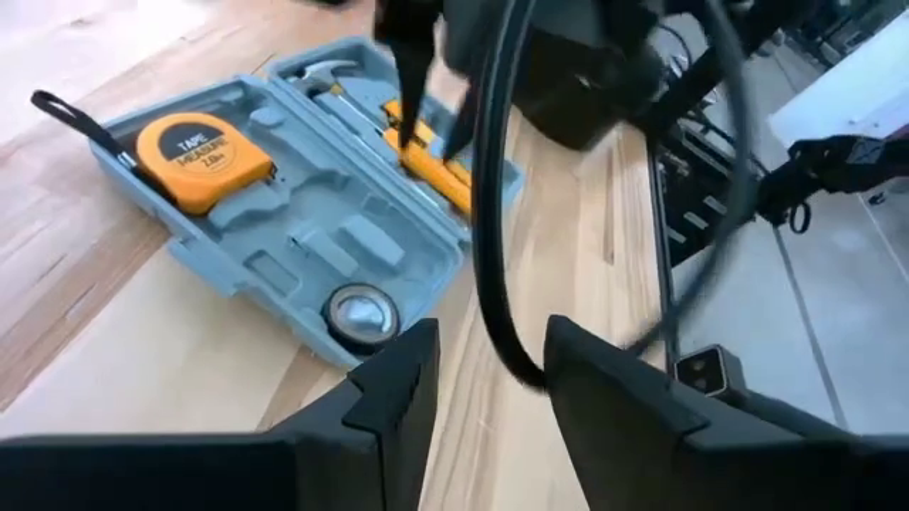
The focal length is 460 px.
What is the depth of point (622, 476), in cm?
7.0
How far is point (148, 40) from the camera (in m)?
0.325
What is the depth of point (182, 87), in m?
0.318
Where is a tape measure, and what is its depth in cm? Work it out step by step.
Position in the image: (203, 161)
Edges: (165, 116), (233, 193)
Apparent span = √((233 - 165)² + (193 - 116)²) = 103 px
Actual span ≈ 6.1 cm
Depth = focal length · actual span / apparent span = 460 · 6.1 / 103 = 27.2 cm
